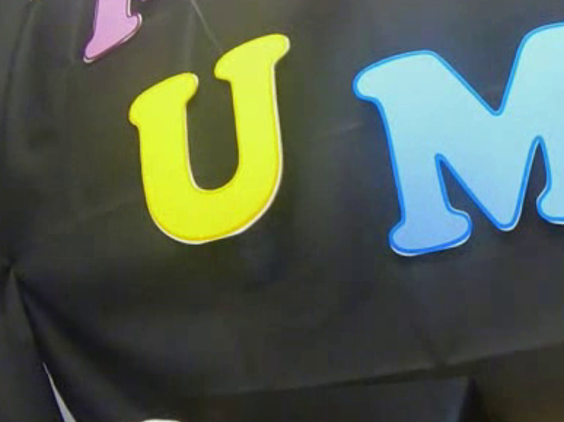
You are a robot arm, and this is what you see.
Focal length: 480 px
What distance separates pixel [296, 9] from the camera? Approx. 65.5 cm.
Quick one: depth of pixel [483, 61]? Approx. 53.0 cm.
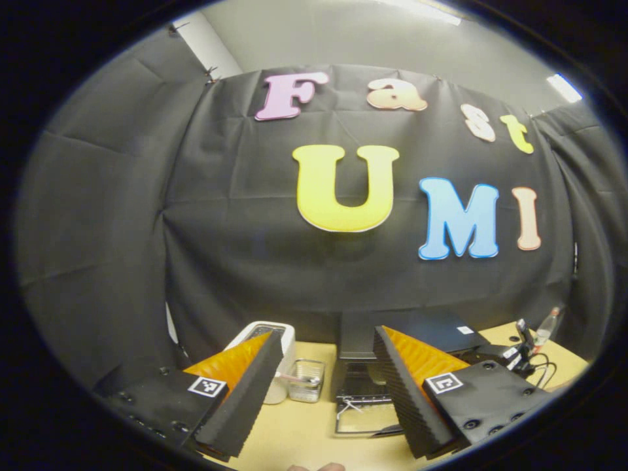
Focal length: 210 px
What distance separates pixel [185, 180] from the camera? Approx. 66.2 cm.
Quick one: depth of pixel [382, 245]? Approx. 61.9 cm.
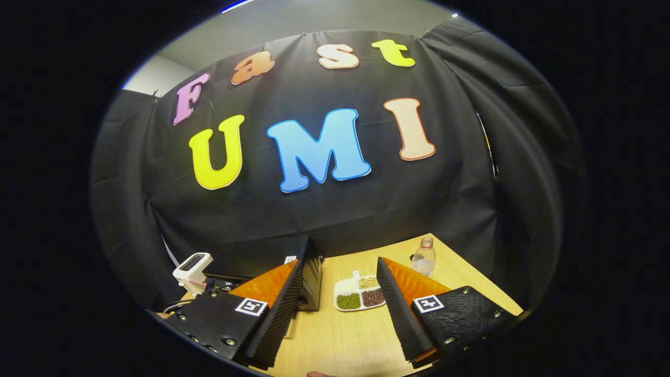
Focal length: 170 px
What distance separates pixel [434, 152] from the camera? Approx. 58.9 cm.
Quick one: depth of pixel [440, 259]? Approx. 48.7 cm.
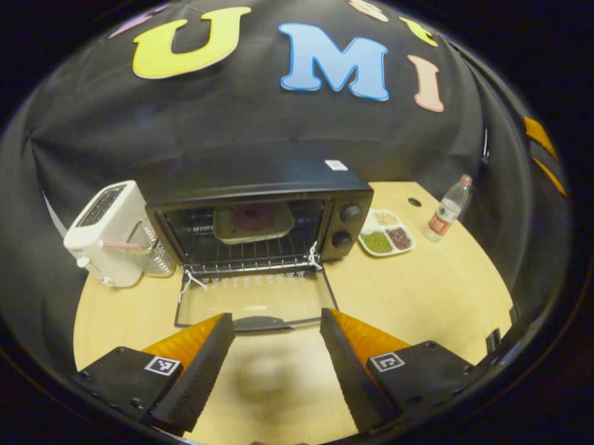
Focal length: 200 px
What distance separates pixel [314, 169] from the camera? Approx. 31.3 cm.
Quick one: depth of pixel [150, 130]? Approx. 35.6 cm.
